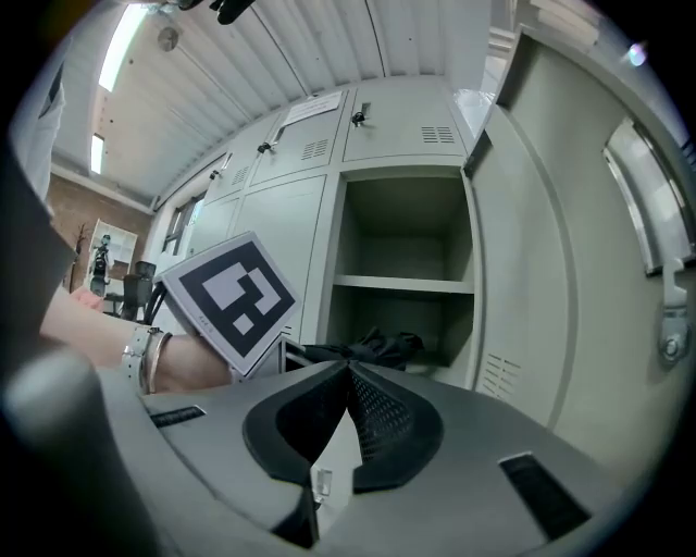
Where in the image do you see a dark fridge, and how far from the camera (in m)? This image doesn't seem to have a dark fridge in it.
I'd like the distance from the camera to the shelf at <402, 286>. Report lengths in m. 0.28 meters
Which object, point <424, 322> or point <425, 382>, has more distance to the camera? point <424, 322>
